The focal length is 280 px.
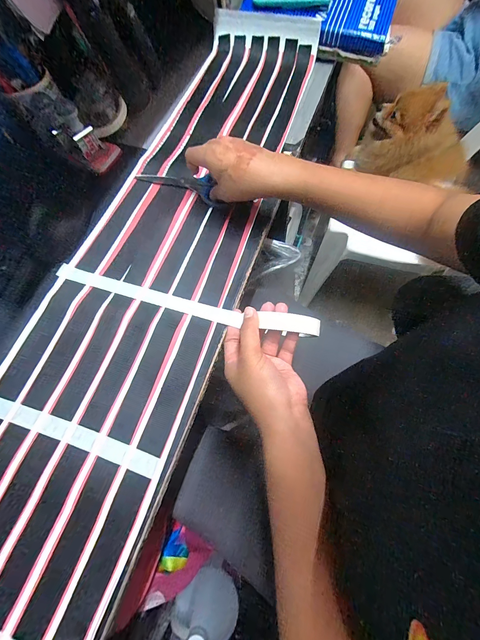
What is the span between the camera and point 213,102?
1.990ft

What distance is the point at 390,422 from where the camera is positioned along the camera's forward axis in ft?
1.09

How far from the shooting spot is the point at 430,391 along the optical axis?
0.32m

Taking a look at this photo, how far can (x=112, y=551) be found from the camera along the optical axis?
275 mm

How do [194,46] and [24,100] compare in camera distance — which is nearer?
[24,100]

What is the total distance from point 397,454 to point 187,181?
0.46 m

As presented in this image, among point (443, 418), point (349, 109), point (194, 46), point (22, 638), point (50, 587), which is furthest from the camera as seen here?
point (349, 109)

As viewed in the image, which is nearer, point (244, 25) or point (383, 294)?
point (244, 25)

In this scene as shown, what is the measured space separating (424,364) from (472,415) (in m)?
0.07

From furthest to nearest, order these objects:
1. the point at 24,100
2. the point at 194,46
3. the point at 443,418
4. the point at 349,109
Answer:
the point at 349,109 > the point at 194,46 > the point at 24,100 > the point at 443,418

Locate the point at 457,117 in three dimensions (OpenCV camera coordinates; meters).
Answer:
(0.706, -0.659, 0.840)

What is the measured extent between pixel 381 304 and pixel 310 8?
677 mm

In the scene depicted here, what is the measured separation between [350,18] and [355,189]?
45.8 centimetres

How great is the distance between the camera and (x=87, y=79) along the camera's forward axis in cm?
41.3

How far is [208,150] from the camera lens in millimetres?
328

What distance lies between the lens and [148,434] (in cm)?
30.0

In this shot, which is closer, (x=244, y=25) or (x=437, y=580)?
(x=437, y=580)

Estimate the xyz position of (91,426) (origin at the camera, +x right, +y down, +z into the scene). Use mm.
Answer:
(-154, 110, 303)

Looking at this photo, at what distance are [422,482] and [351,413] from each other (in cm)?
9.6

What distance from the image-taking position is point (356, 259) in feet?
2.33

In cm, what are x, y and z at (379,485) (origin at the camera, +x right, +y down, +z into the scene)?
(15.6, 18.2, 30.9)

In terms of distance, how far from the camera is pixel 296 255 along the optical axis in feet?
1.86
